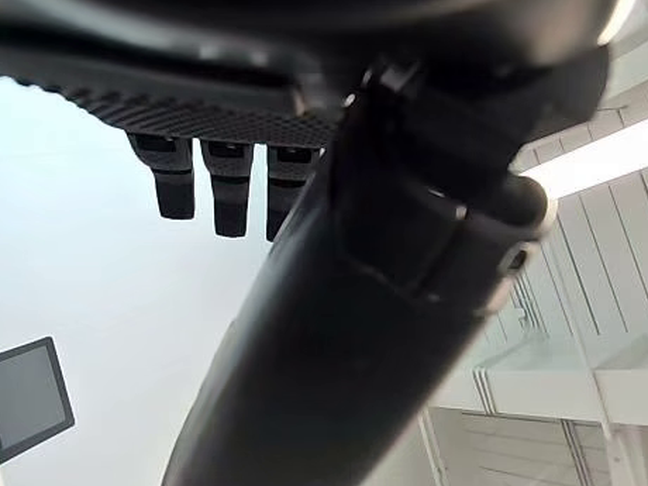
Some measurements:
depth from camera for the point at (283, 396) 71 mm.
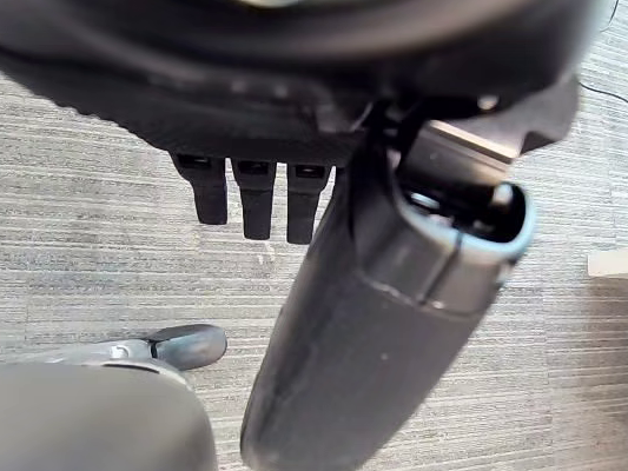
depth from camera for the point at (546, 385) 751 mm.
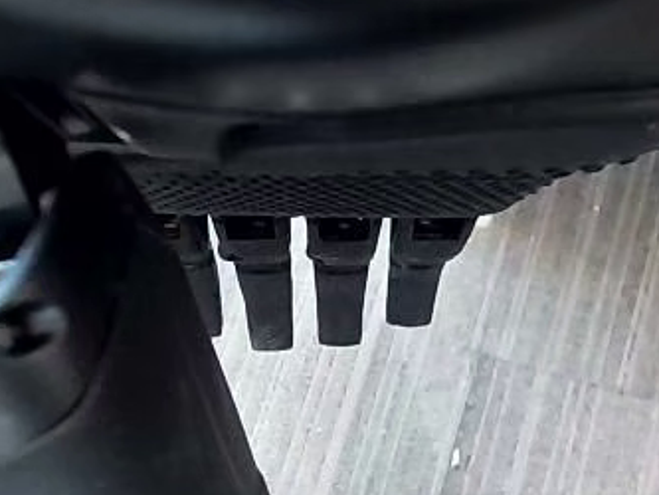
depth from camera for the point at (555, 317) 603 mm.
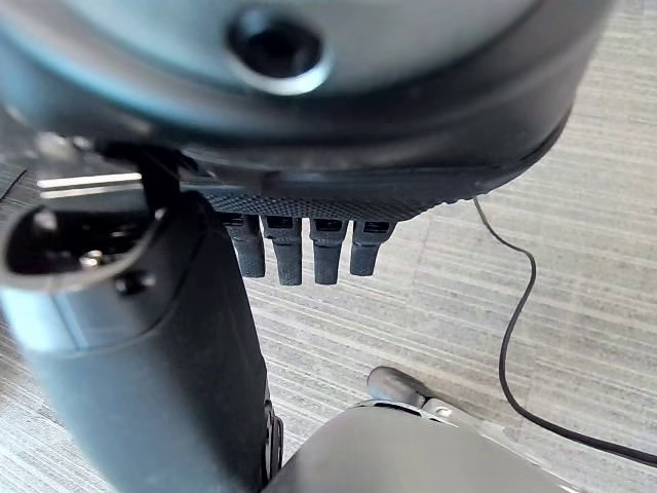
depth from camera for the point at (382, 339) 618 mm.
